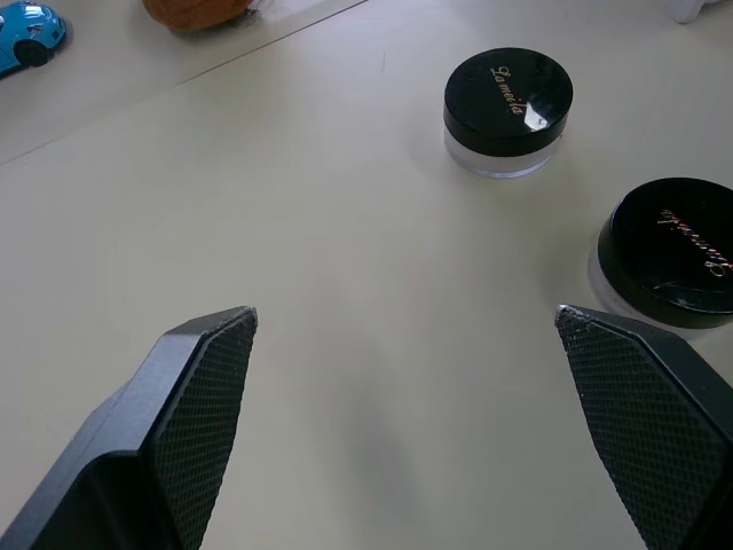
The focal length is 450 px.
Operator: From where this photo was taken, how far away is the spot at pixel (669, 463) in inches?
Robot: around 2.6 inches
Operator: depth of the spot at pixel (564, 88)
Answer in inches.
Robot: around 7.3 inches
Operator: What depth would a depth sensor at the camera report for the spot at pixel (652, 191) in inches?
Robot: around 6.1 inches
Operator: the depth at the spot at pixel (556, 136) in inches?
Robot: around 7.4 inches
Operator: How much is the distance from the spot at pixel (652, 191) to the spot at pixel (556, 136) in inches?
Robot: around 1.9 inches
Operator: camera to the spot at pixel (340, 37) distance pls
Answer in inches.
Robot: around 10.2 inches
Operator: Camera distance of the spot at pixel (622, 480) in inches?
Robot: around 3.0 inches
Operator: Range to the spot at pixel (706, 505) in inches?
Robot: around 2.3 inches
